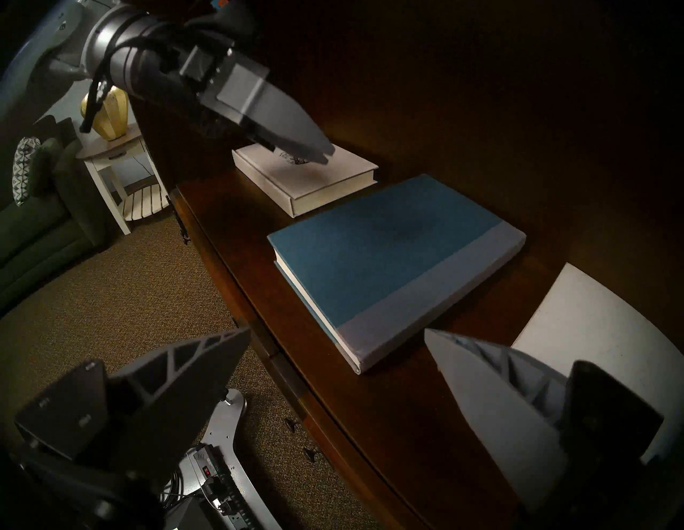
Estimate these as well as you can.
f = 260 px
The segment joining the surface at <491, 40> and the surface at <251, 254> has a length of 34.9 centimetres.
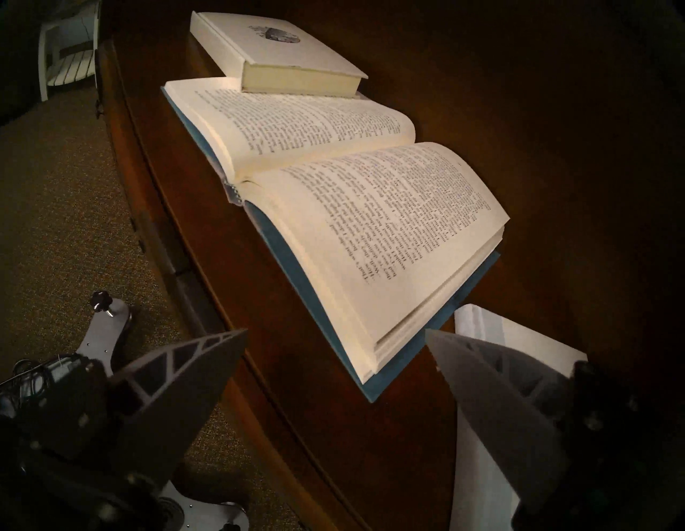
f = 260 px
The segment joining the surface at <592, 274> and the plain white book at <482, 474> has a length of 22.4 centimetres.
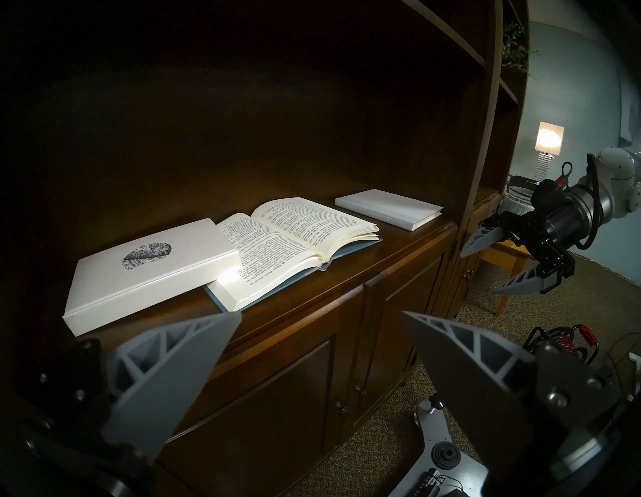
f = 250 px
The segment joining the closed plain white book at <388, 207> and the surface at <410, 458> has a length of 86.2 centimetres.
